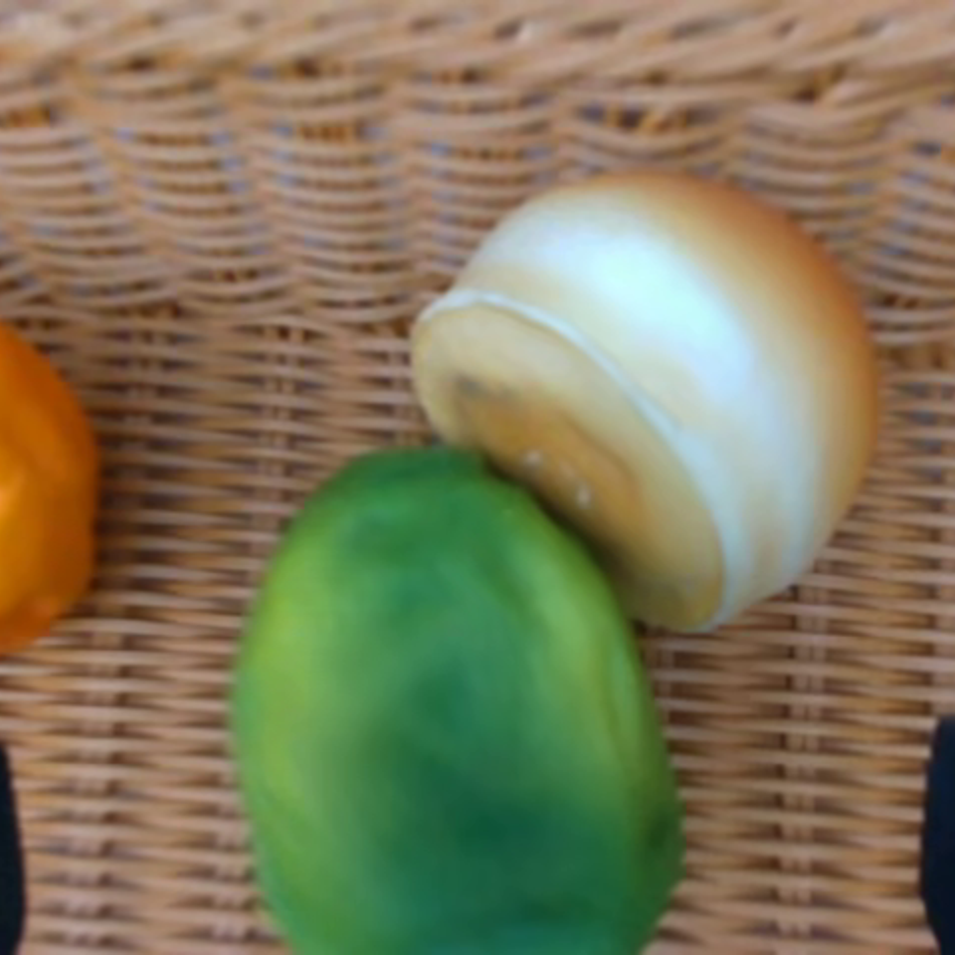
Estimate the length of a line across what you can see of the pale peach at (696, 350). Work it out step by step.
True size: about 5.2 cm
Endpoints: (552, 503), (802, 239)
Size in pixels = sqrt((802 - 552)^2 + (503 - 239)^2) = 364 px
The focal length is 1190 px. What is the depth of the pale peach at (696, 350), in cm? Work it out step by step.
Depth = focal length * true size / size in pixels = 1190 * 5.2 / 364 = 17.0 cm
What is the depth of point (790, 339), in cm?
16.4
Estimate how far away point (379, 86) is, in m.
0.181
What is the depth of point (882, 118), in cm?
17.8
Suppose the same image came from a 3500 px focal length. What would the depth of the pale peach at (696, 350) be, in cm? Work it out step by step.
Depth = focal length * true size / size in pixels = 3500 * 5.2 / 364 = 50.0 cm
